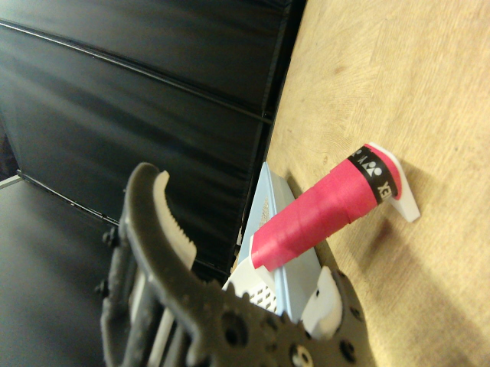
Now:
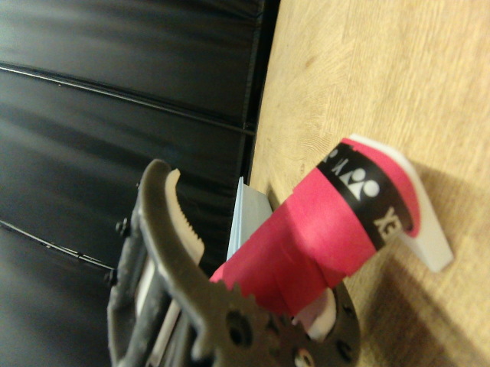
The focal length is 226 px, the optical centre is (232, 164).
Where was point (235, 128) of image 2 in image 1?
[254, 115]
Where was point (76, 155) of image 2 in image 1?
[103, 127]
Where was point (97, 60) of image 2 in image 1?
[129, 37]
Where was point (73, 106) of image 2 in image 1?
[104, 81]
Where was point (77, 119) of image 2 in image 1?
[107, 93]
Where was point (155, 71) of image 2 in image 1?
[184, 53]
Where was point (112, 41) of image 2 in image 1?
[145, 20]
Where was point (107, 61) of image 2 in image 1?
[139, 40]
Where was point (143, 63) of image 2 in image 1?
[173, 45]
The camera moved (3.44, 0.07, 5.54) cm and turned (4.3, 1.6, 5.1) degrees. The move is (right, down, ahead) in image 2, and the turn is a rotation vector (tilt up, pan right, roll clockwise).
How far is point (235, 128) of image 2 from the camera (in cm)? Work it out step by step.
Same point in image 1: (254, 115)
Lens distortion: small
Corrected for the turn = (254, 115) rotated by (-4.3, -1.6, -5.1) degrees = (244, 131)
Parallax in x = 244 - 235 = 9 px, too small to triangulate
Depth by eye: about 77.8 cm
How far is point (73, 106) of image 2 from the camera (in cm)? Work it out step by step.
Same point in image 1: (104, 81)
Lens distortion: small
Corrected for the turn = (104, 81) rotated by (-4.3, -1.6, -5.1) degrees = (92, 110)
Parallax in x = 92 - 73 = 19 px
Pixels from centre = 92 - 232 = -140 px
Depth = (focal length * move right - pixels from centre * move ahead) / parallax = (226 * 3.44 - (-140) * 5.54) / 19 = (777.44 - (-775.6)) / 19 = 1553.04 / 19 = 81.7 cm
